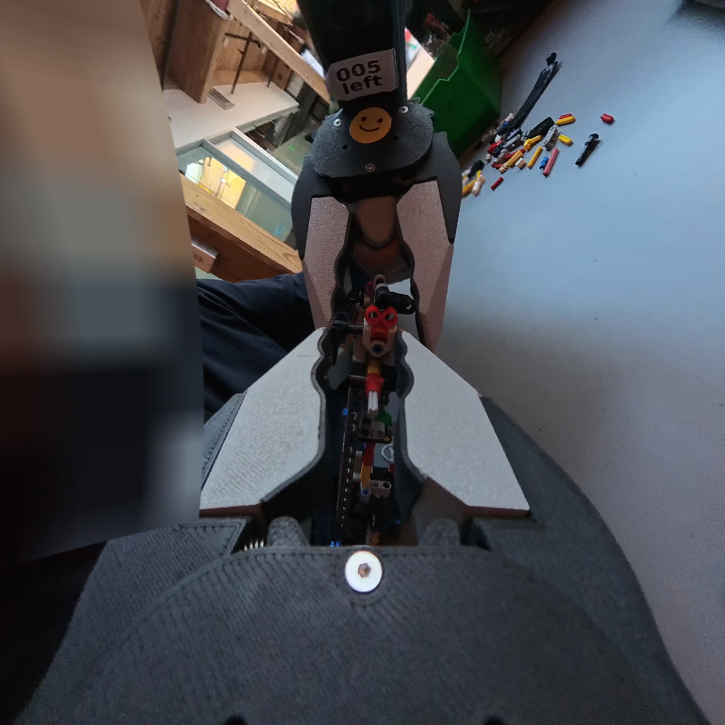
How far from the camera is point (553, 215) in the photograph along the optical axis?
0.262 metres

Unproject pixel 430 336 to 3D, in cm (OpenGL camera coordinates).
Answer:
(3.6, 1.4, -15.9)

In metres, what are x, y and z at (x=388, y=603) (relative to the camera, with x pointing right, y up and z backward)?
(0.004, -0.037, -0.046)

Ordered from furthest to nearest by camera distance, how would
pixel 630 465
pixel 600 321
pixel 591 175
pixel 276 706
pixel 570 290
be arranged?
1. pixel 591 175
2. pixel 570 290
3. pixel 600 321
4. pixel 630 465
5. pixel 276 706

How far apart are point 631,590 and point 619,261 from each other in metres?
0.210

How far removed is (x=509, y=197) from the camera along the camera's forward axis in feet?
1.095

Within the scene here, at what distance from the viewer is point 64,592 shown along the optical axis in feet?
0.623

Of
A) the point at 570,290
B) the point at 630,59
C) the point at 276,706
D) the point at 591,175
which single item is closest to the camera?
the point at 276,706

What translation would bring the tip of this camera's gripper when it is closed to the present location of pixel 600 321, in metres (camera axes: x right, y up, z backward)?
(0.145, 0.011, -0.031)

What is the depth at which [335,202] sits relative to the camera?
182 mm

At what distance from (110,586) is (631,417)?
19.9 cm

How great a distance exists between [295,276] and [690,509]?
46.7 centimetres

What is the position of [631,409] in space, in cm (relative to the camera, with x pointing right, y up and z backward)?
(13.3, -2.3, -15.0)

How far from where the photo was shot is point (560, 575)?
53 mm

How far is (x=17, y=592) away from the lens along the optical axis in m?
0.179

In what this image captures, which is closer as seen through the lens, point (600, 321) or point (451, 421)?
point (451, 421)

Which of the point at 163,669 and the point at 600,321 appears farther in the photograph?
the point at 600,321

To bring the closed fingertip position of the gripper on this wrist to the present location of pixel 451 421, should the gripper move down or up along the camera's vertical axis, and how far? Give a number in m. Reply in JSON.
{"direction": "down", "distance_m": 0.030}

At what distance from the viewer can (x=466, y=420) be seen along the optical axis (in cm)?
8.5

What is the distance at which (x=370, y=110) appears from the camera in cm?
18.4

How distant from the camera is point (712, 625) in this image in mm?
102

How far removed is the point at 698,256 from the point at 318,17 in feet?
0.711

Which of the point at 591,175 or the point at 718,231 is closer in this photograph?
the point at 718,231

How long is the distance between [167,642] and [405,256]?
0.571 ft

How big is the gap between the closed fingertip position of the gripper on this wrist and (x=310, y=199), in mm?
97

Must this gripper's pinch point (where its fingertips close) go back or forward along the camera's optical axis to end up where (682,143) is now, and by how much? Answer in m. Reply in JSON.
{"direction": "forward", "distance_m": 0.042}

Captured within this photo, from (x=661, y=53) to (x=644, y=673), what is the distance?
16.11 inches
